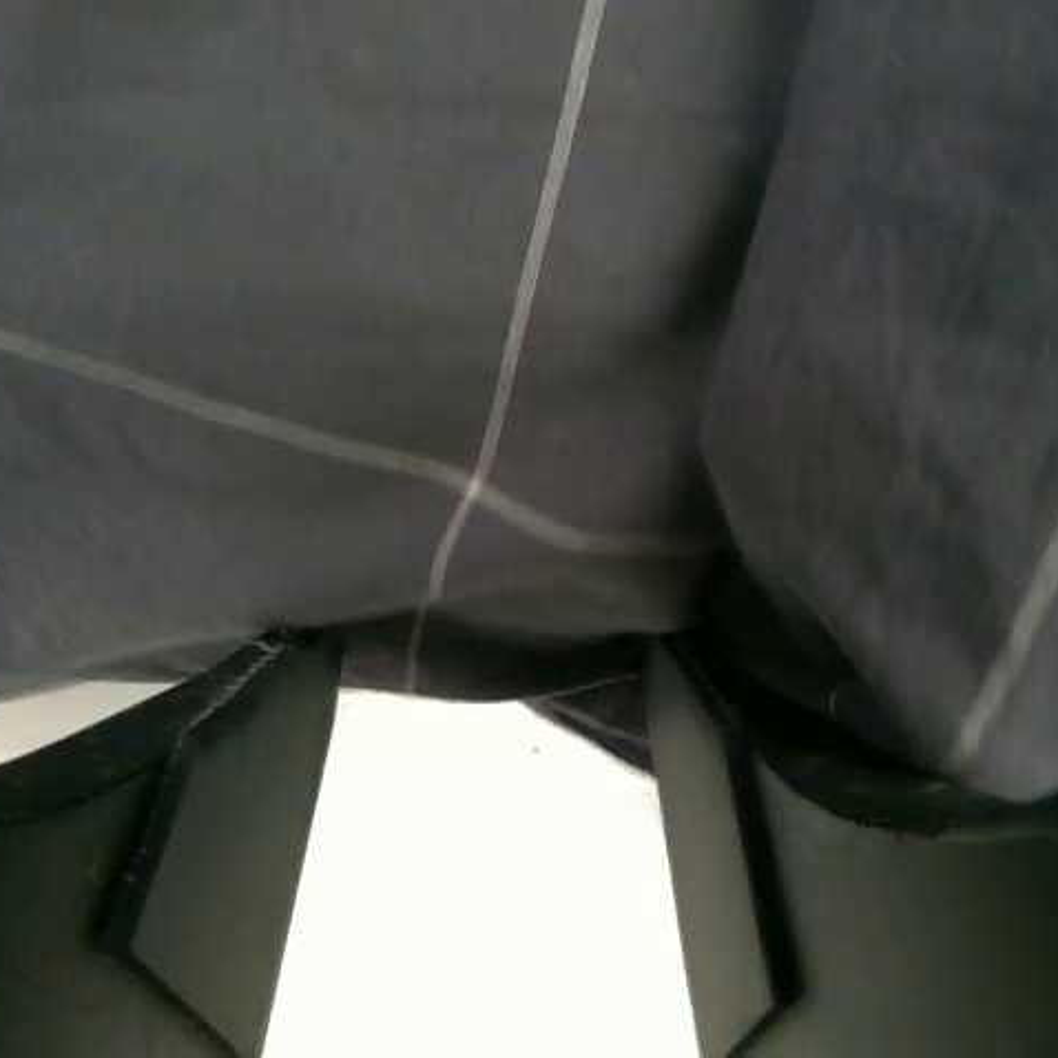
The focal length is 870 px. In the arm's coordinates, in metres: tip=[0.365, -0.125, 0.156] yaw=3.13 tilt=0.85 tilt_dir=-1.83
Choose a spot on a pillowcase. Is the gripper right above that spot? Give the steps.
Pillowcase: at (384, 306)
Where the gripper would land: (487, 632)
Gap right in the picture ≈ -0.020 m
Gap up in the picture ≈ 0.050 m
Picture right, in the arm's axes = (cos(yaw), sin(yaw)) = (cos(3.13), sin(3.13)) = (-1.000, 0.012)
Picture up, in the arm's axes = (-sin(yaw), cos(yaw)) = (-0.012, -1.000)
Move = gap right × picture right + gap up × picture up = -0.020 × (-1.000, 0.012) + 0.050 × (-0.012, -1.000) = (0.019, -0.050) m
New position = tip + move = (0.365, -0.125) + (0.019, -0.050) = (0.384, -0.175) m
Length of the move = √(0.019² + (-0.050)²) = 0.053 m
Lined up (within 0.02 m)? 0.053 ≥ 0.02, so no
